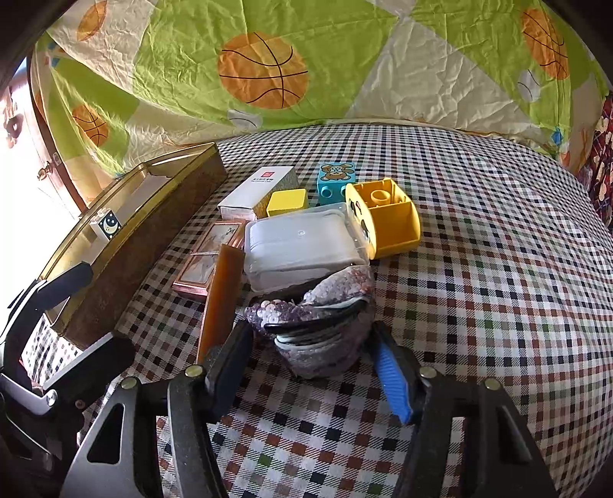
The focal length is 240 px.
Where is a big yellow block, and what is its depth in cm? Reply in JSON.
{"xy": [284, 201], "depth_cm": 18.2}
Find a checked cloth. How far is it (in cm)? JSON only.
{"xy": [505, 289], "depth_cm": 12.2}
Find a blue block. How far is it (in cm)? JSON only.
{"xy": [335, 175], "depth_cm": 18.6}
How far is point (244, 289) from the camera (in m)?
0.159
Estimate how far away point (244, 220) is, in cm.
18.5
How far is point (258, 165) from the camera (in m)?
0.301
